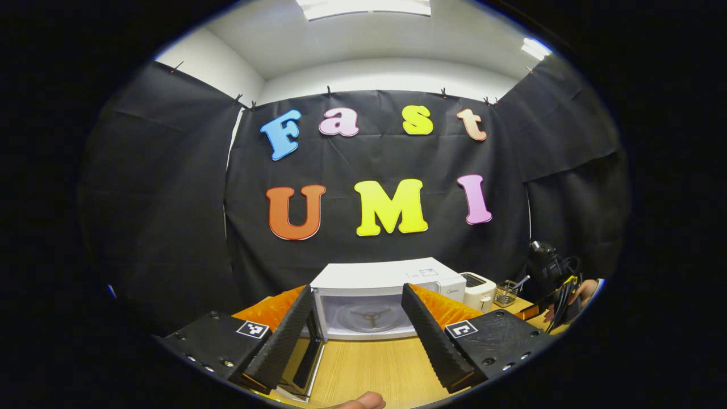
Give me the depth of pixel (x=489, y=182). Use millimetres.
793 mm

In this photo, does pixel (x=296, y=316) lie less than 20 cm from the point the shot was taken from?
yes

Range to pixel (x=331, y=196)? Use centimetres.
85.8 cm

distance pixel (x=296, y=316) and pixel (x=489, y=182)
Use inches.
41.1 in

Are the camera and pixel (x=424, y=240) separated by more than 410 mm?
yes

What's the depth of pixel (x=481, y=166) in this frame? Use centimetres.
82.5 cm

